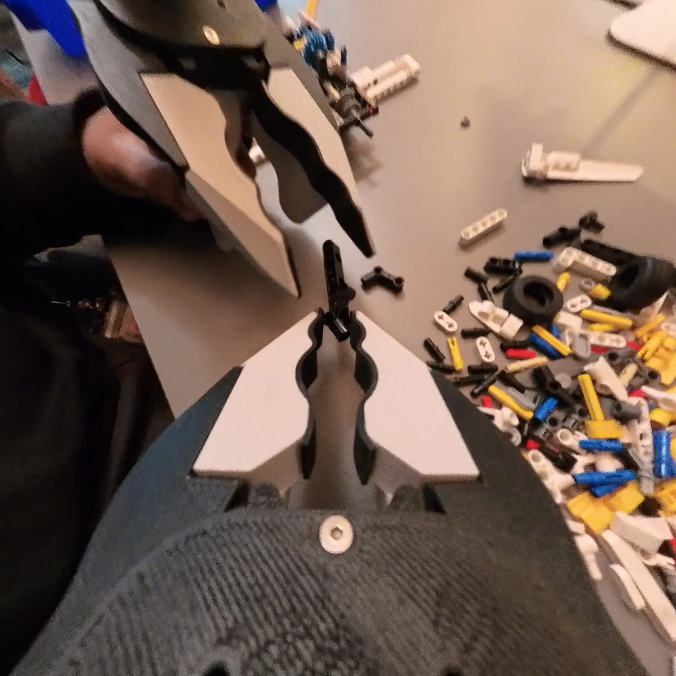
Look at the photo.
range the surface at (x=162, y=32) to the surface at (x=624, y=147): 32.8 cm.
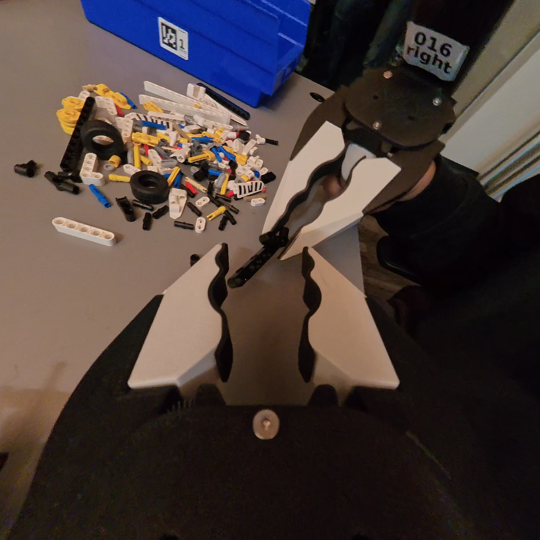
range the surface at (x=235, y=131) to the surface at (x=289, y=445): 33.7 cm.
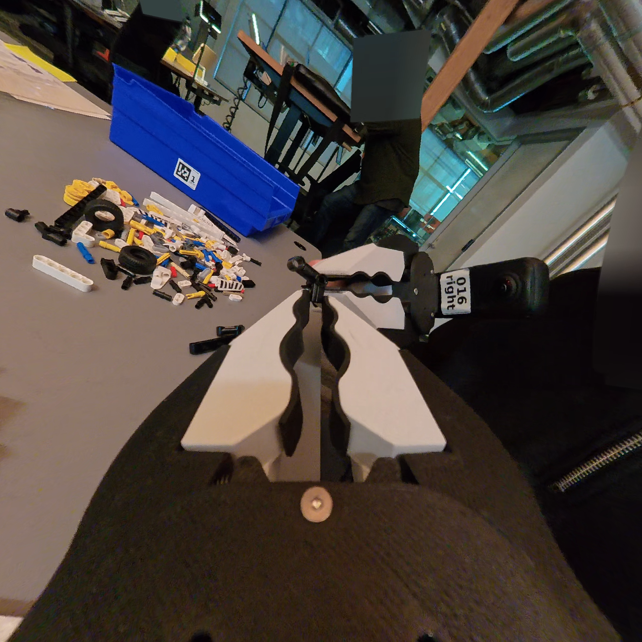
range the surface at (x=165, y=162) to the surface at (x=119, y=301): 34.3 cm.
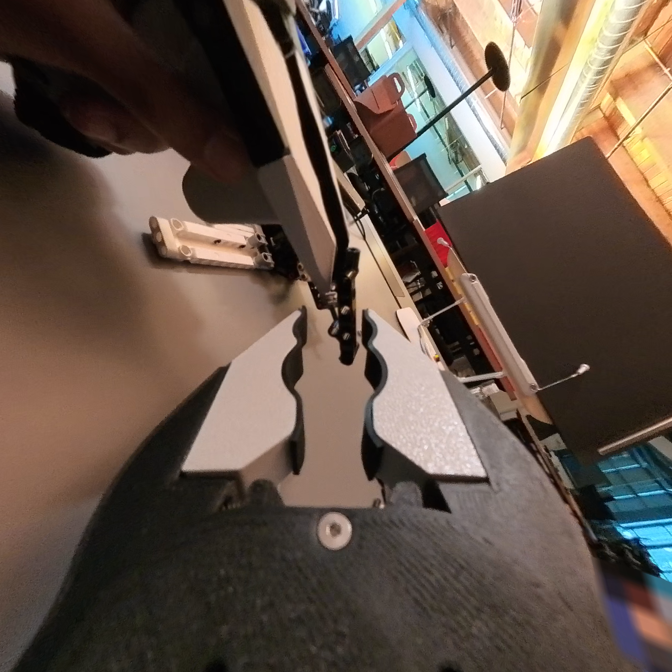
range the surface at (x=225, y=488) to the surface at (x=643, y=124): 520.5 cm.
